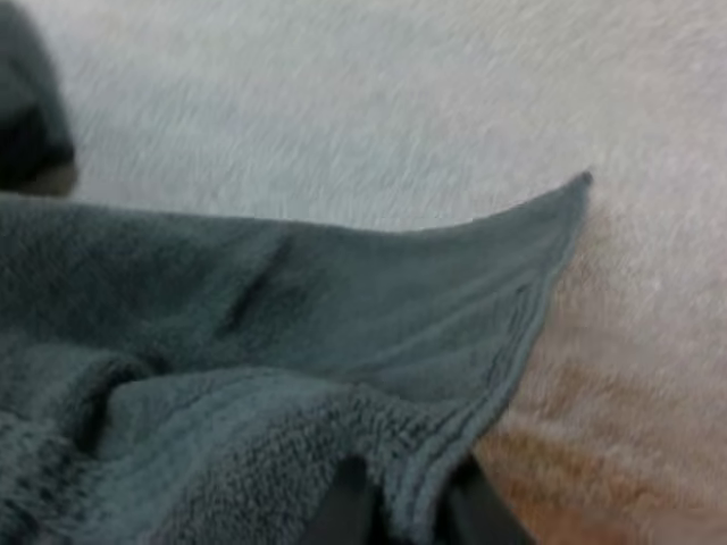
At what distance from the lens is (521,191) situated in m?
0.42

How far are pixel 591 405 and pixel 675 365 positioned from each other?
0.167ft

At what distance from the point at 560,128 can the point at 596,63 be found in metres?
0.05

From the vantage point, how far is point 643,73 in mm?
426

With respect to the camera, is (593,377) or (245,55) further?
(245,55)

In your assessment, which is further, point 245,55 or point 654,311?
point 245,55

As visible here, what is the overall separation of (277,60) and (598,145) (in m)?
0.22

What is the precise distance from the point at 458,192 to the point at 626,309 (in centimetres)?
12.1

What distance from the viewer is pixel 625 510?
1.214 feet

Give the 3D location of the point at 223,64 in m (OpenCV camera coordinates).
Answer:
(-0.103, -0.152, 0.484)

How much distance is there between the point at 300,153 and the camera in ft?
1.50

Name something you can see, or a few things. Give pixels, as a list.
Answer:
- towel [284,341]

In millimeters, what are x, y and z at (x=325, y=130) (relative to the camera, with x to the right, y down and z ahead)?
(-31, -101, 457)

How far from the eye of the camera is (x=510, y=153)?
430 mm

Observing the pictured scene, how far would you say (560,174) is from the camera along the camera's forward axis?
1.379ft

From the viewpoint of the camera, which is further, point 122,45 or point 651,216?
point 122,45

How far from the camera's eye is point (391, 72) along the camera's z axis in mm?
459

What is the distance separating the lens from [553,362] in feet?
1.29
